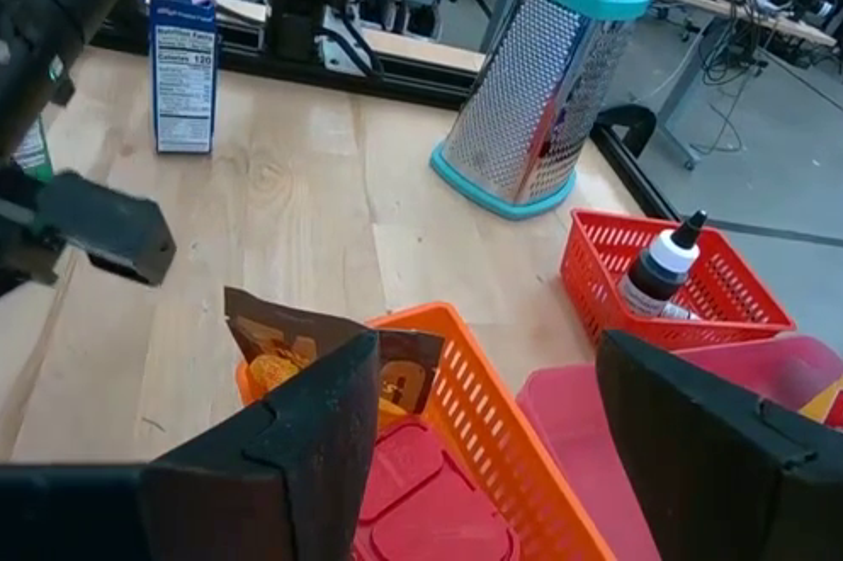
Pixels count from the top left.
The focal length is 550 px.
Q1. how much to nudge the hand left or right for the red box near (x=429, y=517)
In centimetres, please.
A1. Maybe 1.3 centimetres to the left.

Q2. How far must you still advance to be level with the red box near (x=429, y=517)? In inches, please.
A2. Approx. 2.0 inches.

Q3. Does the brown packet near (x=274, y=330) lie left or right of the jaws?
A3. It's left for the brown packet near (x=274, y=330).

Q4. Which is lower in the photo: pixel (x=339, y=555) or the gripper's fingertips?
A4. Pixel (x=339, y=555) is lower in the photo.

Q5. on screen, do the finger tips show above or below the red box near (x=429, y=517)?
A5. In the image, the finger tips are above the red box near (x=429, y=517).

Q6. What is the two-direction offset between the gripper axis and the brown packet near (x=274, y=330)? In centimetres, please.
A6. The gripper should go 6.8 centimetres to the left and 3.8 centimetres down.

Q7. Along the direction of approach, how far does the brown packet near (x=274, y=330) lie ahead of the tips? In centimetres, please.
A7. About 8.0 centimetres, forward only.

